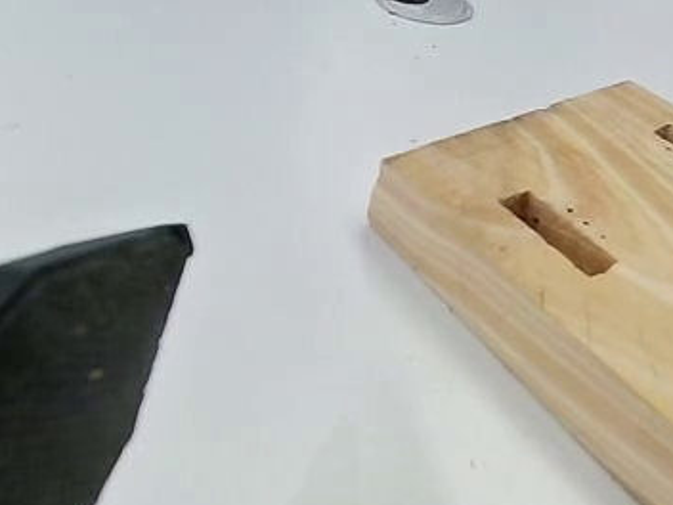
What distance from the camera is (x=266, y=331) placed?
0.167 m

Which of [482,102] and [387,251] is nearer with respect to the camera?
[387,251]

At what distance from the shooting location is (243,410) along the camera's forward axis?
0.493 ft

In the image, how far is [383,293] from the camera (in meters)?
0.180

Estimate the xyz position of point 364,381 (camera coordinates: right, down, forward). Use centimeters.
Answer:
(0.8, 3.4, 15.8)

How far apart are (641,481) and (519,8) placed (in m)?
0.331

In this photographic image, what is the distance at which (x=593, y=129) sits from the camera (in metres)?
0.210

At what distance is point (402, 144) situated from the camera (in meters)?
0.242

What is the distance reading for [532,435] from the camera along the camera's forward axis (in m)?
0.148

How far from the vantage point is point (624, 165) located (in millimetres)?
193

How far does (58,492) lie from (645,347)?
0.406ft

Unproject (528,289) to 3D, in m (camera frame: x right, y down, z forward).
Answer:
(0.051, 0.010, 0.147)

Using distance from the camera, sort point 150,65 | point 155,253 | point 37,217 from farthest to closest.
point 150,65
point 37,217
point 155,253

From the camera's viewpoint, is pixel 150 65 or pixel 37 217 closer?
pixel 37 217

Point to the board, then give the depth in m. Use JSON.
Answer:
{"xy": [624, 278], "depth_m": 0.152}

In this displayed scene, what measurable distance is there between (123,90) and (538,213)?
17.8cm

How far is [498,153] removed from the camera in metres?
0.192

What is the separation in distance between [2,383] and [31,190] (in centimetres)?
15.9
